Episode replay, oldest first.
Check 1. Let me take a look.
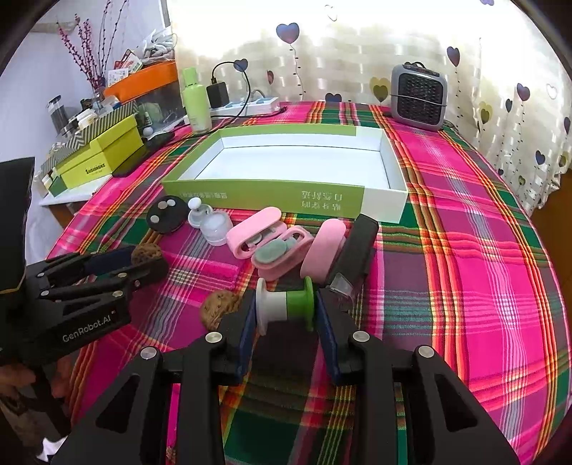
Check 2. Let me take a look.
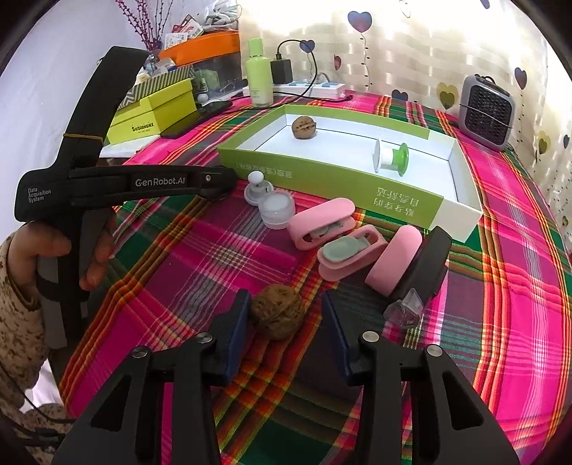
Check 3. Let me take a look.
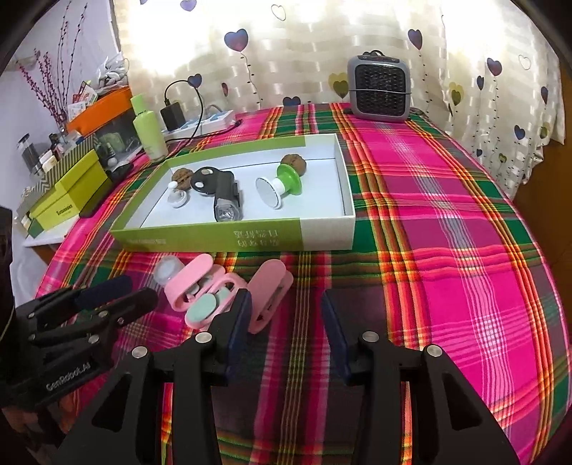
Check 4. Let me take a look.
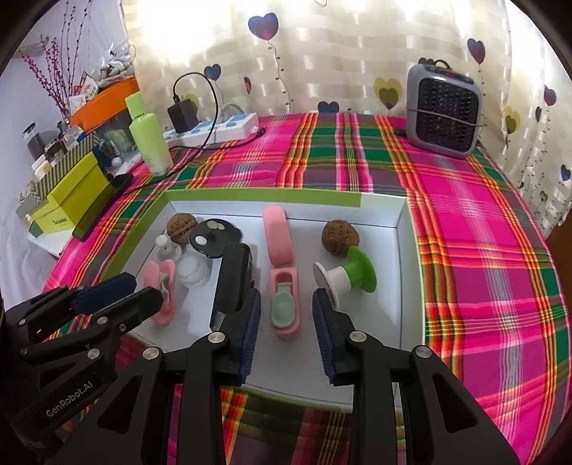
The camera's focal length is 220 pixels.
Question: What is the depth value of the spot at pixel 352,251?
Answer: 135mm

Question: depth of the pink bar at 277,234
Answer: 162mm

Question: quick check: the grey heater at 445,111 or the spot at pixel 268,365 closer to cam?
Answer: the spot at pixel 268,365

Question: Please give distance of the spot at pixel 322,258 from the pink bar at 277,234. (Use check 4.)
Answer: 39mm

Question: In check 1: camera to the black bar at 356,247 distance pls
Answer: 136mm

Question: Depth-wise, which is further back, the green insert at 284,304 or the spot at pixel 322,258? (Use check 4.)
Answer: the spot at pixel 322,258

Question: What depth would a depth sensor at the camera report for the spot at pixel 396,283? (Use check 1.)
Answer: 140mm

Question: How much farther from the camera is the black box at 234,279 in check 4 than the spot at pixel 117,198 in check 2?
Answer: 51mm

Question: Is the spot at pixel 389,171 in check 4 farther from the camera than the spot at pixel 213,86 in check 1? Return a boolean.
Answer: false

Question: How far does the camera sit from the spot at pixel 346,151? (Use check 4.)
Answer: 274mm

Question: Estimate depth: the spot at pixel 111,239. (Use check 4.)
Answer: 238mm

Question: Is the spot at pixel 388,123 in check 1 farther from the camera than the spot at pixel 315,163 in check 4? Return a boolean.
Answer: true

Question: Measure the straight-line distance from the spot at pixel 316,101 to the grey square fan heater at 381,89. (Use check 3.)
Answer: 241mm

